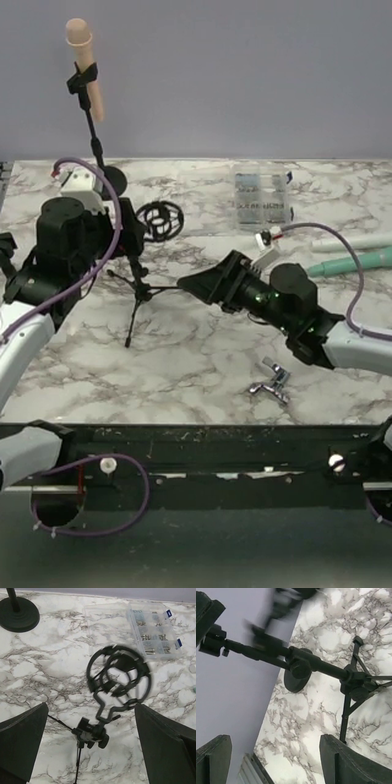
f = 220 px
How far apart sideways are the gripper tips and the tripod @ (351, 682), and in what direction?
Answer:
0.091 m right
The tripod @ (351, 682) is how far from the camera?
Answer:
roughly 0.278 m
